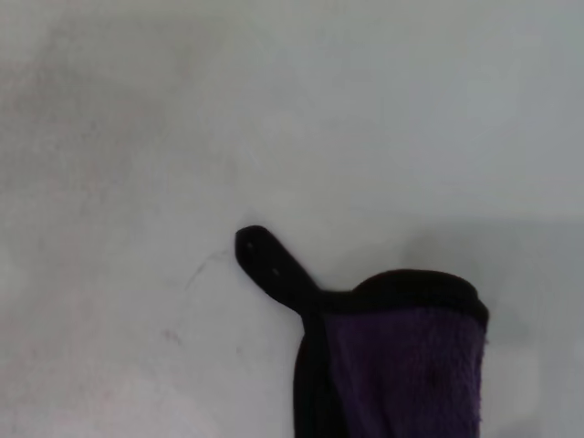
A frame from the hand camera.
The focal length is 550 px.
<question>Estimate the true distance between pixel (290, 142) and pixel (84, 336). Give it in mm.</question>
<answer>The real-world distance between pixel (290, 142) and pixel (84, 336) is approximately 111 mm.</answer>
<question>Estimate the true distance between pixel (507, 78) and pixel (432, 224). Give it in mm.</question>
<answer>The real-world distance between pixel (507, 78) and pixel (432, 224) is approximately 81 mm.</answer>
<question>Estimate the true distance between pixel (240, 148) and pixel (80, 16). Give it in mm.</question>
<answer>The real-world distance between pixel (240, 148) and pixel (80, 16) is approximately 93 mm.</answer>
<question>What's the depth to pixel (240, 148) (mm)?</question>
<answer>Pixel (240, 148) sits 232 mm from the camera.</answer>
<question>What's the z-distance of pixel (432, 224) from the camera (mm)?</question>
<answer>The range from the camera to pixel (432, 224) is 228 mm.</answer>
